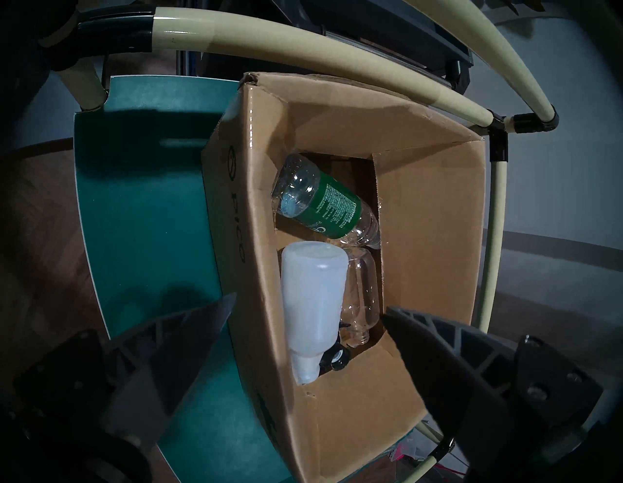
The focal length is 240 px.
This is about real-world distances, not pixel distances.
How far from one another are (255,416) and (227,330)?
0.503 feet

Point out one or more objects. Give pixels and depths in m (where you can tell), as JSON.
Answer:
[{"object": "storage box", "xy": [438, 216], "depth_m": 0.251}, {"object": "clear bottle", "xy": [323, 202]}]

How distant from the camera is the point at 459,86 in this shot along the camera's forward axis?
294 millimetres

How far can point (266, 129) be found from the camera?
107 millimetres

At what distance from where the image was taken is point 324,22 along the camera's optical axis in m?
0.216

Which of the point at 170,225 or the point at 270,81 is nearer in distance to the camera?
the point at 270,81

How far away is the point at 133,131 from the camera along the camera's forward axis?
196mm

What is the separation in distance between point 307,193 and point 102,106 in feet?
0.687

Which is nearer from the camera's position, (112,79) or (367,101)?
(367,101)

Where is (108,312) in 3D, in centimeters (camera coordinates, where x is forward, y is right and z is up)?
(20.6, -19.9, -7.3)

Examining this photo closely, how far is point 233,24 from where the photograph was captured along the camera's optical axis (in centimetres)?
12.3

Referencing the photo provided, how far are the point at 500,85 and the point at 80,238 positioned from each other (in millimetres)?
2316

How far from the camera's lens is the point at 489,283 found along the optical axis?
40.0 cm

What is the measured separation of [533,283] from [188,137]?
1.987 metres

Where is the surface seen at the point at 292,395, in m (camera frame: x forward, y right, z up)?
(0.134, -0.009, -0.093)

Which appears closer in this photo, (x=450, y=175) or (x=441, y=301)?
(x=450, y=175)

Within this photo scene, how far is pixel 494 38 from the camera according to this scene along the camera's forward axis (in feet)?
0.377

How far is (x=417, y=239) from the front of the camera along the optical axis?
0.909ft
